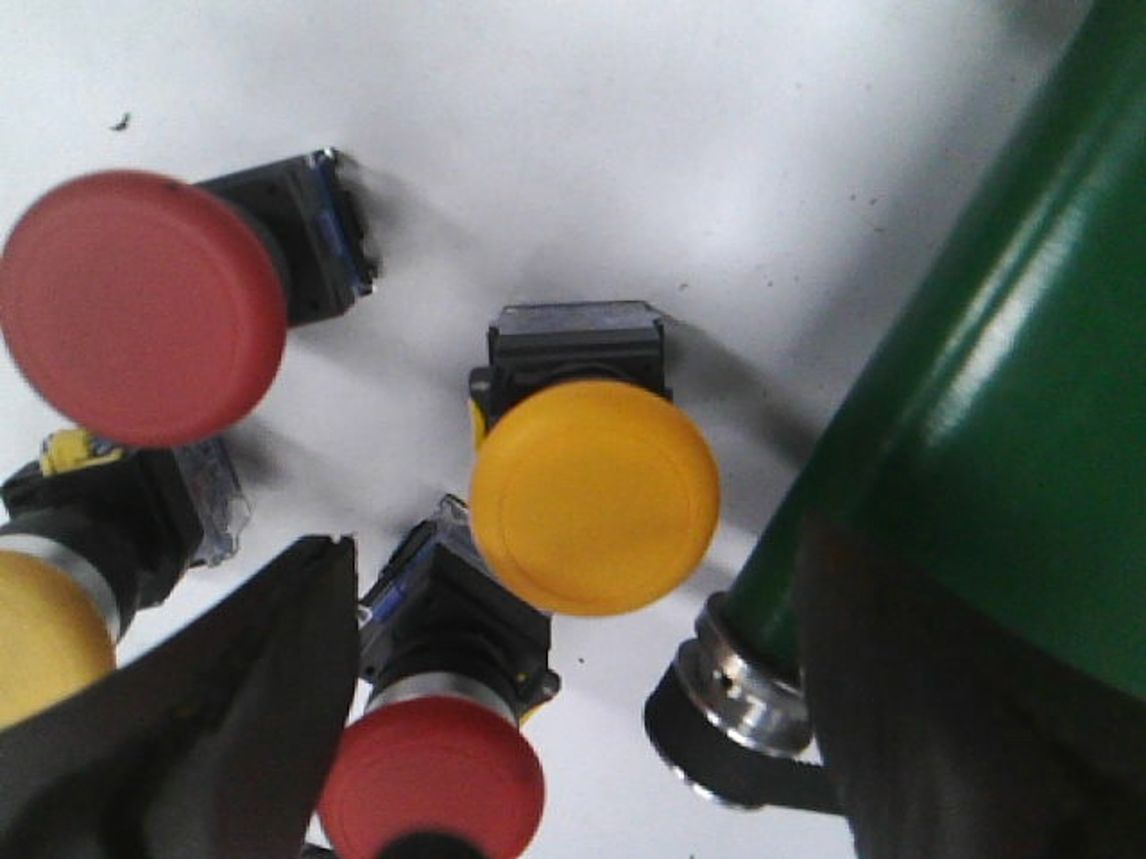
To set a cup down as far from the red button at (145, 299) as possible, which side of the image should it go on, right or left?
right

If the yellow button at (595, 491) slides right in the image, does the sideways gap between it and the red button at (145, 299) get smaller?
no

